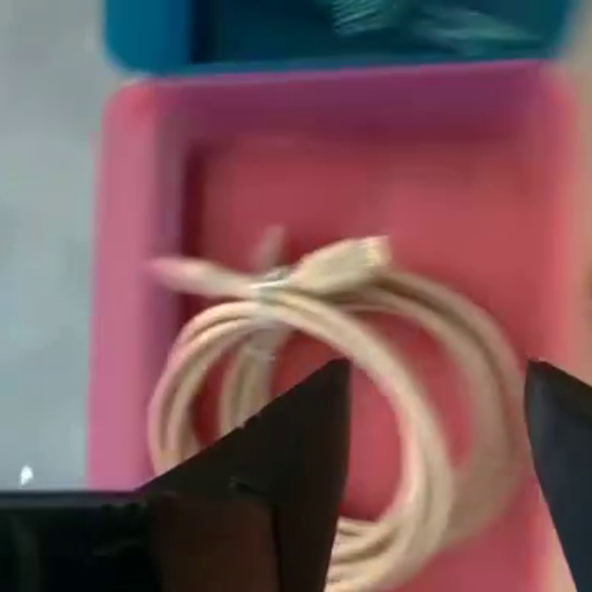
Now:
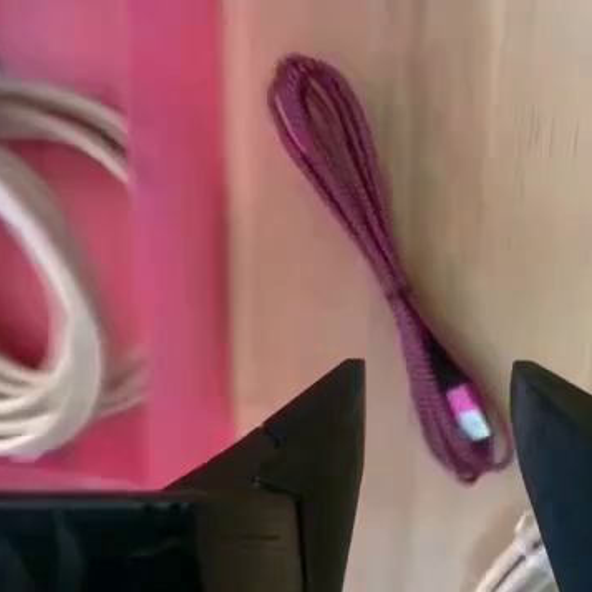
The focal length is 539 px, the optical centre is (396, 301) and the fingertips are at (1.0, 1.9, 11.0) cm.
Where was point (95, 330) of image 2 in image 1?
[449, 469]
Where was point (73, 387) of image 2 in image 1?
[417, 522]
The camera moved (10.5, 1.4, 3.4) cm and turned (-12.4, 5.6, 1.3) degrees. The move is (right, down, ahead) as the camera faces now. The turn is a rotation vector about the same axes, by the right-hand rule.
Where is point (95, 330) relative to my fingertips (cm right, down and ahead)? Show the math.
Match in image 1: (449, 469)
Lens distortion: small
Without the rotation = (449, 469) rotated by (12.4, -5.6, -1.3) degrees = (397, 346)
Parallax in x = 397 - 95 = 302 px
Pixels from centre = 397 - 396 = 1 px
Depth = (focal length * move right - pixels from centre * move ahead) / parallax = (539 * 10.5 - 1 * 3.4) / 302 = (5659.5 - 3.4) / 302 = 5656.1 / 302 = 18.7 cm
Right of the camera: about -10.6 cm
Down from the camera: about 1.0 cm
From the fingertips = (right, down, depth) - fingertips = (-10.6, 1.0, 18.7) - (1.0, 1.9, 11.0) = (-11.6, -0.9, 7.7) cm
Between the fingers? no
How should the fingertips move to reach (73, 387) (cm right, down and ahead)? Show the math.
Match in image 1: (417, 522)
Lens distortion: small
Without the rotation = (417, 522) rotated by (12.4, -5.6, -1.3) degrees = (368, 395)
Parallax in x = 368 - 73 = 295 px
Pixels from centre = 368 - 396 = -28 px
Depth = (focal length * move right - pixels from centre * move ahead) / parallax = (539 * 10.5 - (-28) * 3.4) / 295 = (5659.5 - (-95.2)) / 295 = 5754.7 / 295 = 19.5 cm
Right of the camera = (x - centre x) * depth / focal length = (73 - 396) * 19.5 / 539 = -11.7 cm
Down from the camera = (y - centre y) * depth / focal length = (387 - 301) * 19.5 / 539 = 3.1 cm
From the fingertips = (right, down, depth) - fingertips = (-11.7, 3.1, 19.5) - (1.0, 1.9, 11.0) = (-12.7, 1.2, 8.5) cm
Between the fingers? no
